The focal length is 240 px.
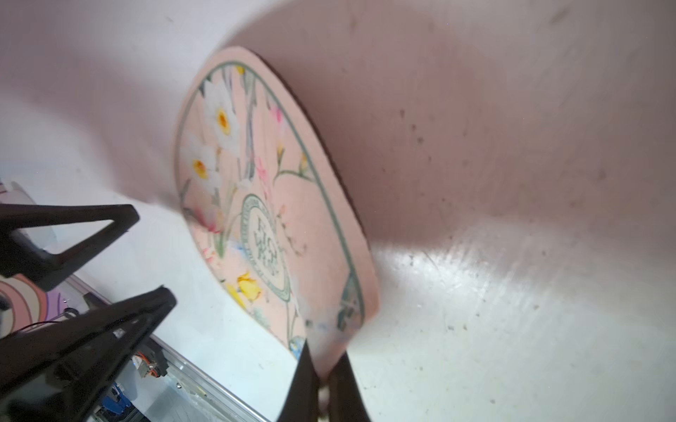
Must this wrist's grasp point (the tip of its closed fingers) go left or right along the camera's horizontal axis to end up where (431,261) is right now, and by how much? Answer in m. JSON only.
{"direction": "right", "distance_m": 0.045}

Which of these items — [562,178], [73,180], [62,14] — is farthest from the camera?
[73,180]

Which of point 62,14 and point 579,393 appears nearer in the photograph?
point 579,393

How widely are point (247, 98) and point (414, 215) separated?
0.088 metres

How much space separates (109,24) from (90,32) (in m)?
0.024

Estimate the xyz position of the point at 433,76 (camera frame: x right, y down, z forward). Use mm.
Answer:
(34, -42, 78)

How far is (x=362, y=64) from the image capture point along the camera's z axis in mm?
86

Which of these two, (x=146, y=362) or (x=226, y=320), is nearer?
(x=226, y=320)

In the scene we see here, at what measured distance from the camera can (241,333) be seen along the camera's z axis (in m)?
0.219

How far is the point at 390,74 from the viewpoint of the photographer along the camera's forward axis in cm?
8.3

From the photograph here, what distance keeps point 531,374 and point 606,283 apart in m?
0.052

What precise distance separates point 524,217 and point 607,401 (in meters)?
0.082

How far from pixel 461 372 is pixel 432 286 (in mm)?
51

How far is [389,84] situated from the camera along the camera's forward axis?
8.5 centimetres

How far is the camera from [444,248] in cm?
10.1

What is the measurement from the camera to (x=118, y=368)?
0.132 m

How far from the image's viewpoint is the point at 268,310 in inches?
7.19

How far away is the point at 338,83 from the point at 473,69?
0.045 meters

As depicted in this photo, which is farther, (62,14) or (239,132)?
(62,14)

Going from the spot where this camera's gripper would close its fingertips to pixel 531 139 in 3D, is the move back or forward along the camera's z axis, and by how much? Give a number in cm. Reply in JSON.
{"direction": "back", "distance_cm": 2.2}

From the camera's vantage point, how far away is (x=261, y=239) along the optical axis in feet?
0.496

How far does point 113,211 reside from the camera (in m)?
0.182

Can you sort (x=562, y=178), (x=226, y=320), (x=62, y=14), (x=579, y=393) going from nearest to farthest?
(x=562, y=178) < (x=579, y=393) < (x=62, y=14) < (x=226, y=320)

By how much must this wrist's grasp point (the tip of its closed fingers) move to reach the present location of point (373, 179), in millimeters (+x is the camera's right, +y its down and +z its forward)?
(18, -63, 7)

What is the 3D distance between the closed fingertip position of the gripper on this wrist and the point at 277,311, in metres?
0.092

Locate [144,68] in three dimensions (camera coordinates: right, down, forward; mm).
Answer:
(-107, -77, 136)

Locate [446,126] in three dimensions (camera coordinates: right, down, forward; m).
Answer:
(0.041, -0.027, 0.082)
